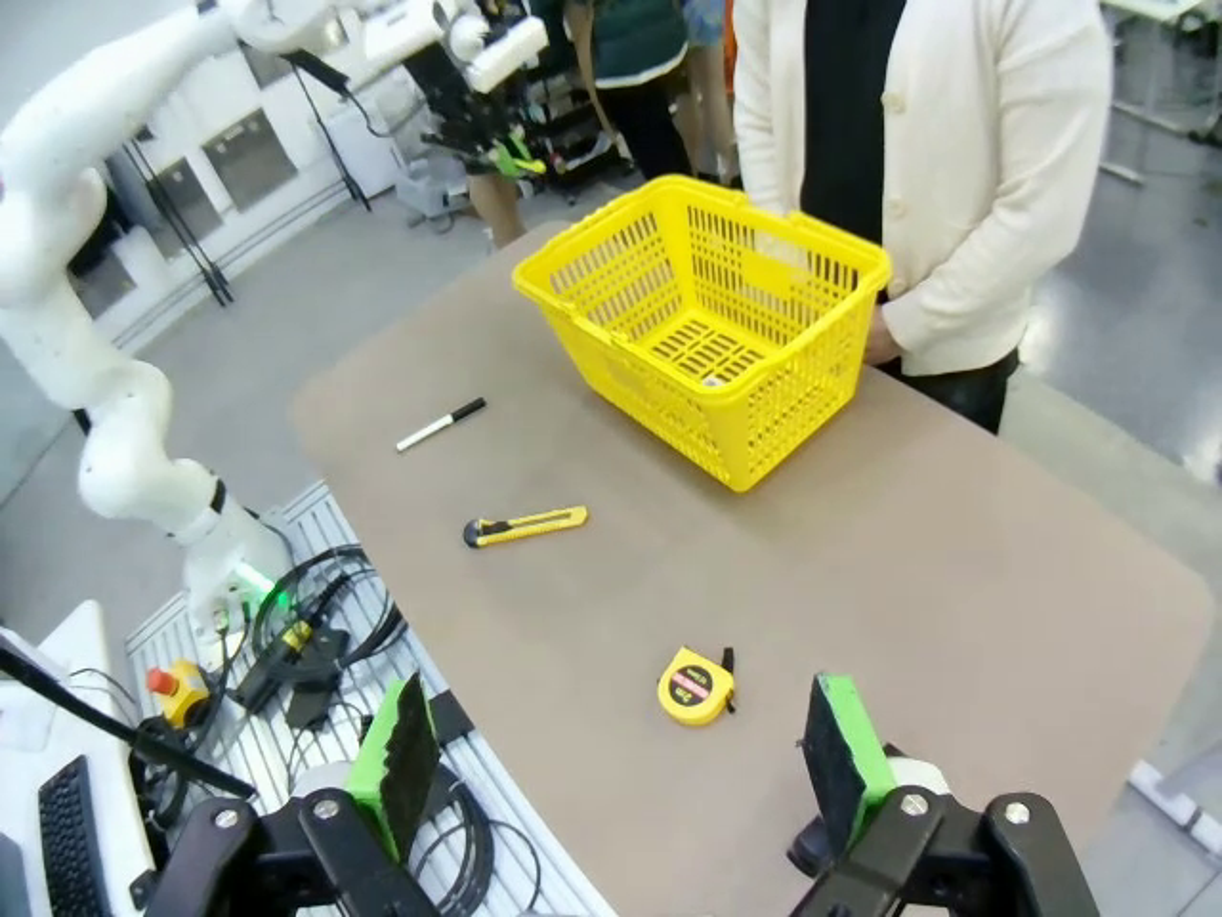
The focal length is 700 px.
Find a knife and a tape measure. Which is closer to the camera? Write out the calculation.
Knife: pixel (526, 526), depth ~ 75.7 cm
Tape measure: pixel (695, 684), depth ~ 57.7 cm
Comparison: 57.7 < 75.7
Closer to the camera: tape measure
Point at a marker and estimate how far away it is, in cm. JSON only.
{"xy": [442, 425], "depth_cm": 91.0}
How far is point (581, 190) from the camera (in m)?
3.161
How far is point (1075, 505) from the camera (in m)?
0.595
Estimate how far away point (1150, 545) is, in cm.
53.9
